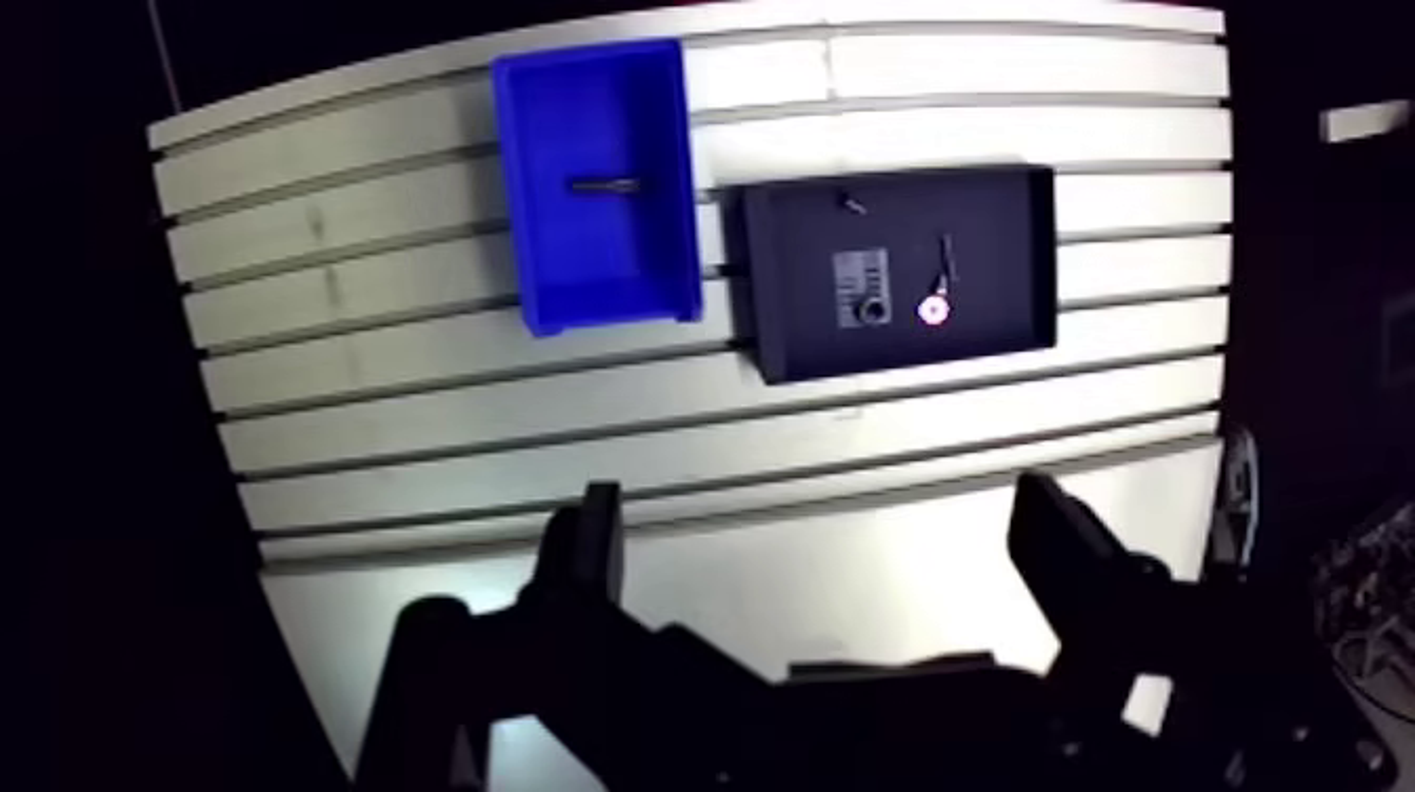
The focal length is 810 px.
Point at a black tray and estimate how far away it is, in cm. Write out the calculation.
Position in the image: (999, 220)
Edge pixels: (885, 174), (898, 368)
Size in pixels = √((898 − 885)² + (368 − 174)²) = 194 px
True size ≈ 13.1 cm
Distance from the camera = focal length × true size ÷ size in pixels = 810 × 13.1 ÷ 194 = 54.7 cm
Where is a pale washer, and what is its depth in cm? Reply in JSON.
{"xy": [931, 310], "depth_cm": 52.3}
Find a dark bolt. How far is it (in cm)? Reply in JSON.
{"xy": [605, 186], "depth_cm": 48.4}
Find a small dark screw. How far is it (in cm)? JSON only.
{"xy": [940, 262], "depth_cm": 51.5}
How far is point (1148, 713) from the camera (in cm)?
66.9
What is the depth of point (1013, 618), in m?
0.614
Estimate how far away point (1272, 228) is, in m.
1.429
